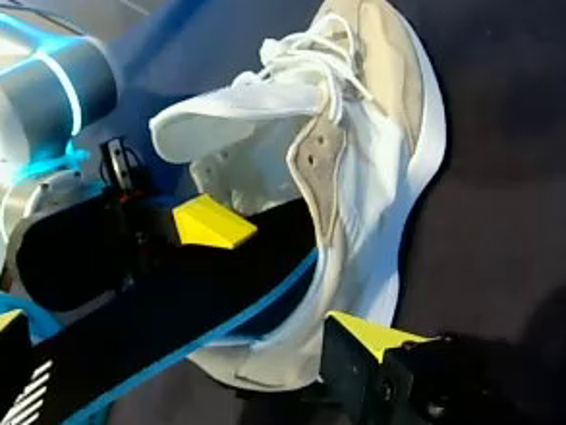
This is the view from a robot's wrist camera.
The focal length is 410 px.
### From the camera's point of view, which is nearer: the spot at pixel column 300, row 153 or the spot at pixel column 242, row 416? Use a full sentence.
Of the spot at pixel column 300, row 153 and the spot at pixel column 242, row 416, the camera is closer to the spot at pixel column 300, row 153.

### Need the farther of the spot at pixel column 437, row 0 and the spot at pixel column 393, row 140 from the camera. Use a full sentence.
Of the spot at pixel column 437, row 0 and the spot at pixel column 393, row 140, the one farther from the camera is the spot at pixel column 437, row 0.

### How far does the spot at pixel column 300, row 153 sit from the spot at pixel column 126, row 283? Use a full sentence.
Measured in 3D, the distance from the spot at pixel column 126, row 283 to the spot at pixel column 300, row 153 is 15.5 cm.

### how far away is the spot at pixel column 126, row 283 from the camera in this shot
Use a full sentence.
Seen from the camera, the spot at pixel column 126, row 283 lies at a depth of 26.2 cm.

